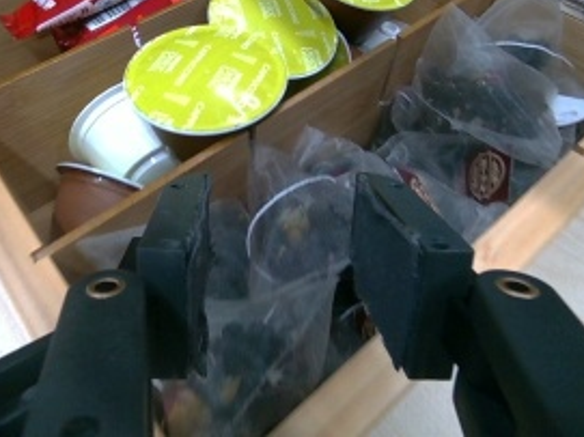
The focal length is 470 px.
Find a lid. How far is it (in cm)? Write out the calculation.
Position in the image: (205, 76)
Opposite edges: (126, 80), (287, 80)
Apparent span = 287 - 126 = 161 px
Real span: about 5.2 cm
Distance from the camera = focal length * real span / apparent span = 470 * 5.2 / 161 = 15.2 cm
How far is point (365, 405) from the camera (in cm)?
9.8
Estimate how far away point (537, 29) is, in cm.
17.5
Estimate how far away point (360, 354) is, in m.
0.10
